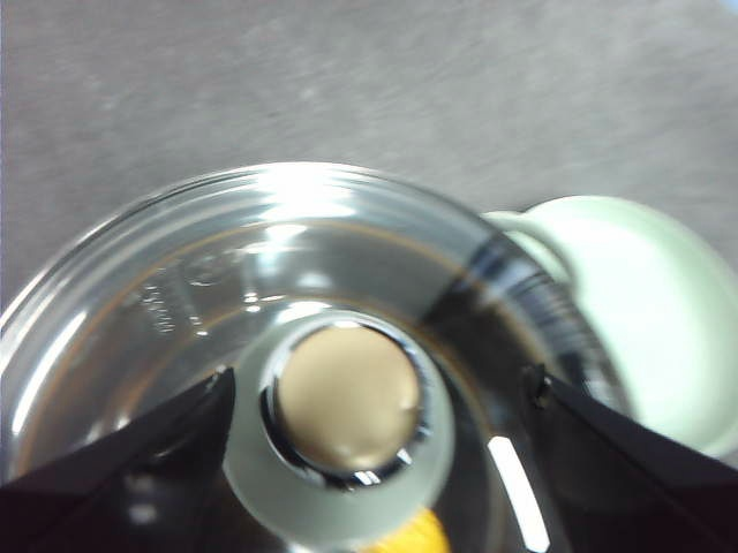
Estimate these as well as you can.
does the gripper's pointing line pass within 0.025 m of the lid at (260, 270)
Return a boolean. false
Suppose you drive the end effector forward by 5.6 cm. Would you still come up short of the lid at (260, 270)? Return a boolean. true
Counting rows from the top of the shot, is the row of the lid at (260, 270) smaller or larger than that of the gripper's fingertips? smaller
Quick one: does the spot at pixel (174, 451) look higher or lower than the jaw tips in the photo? lower
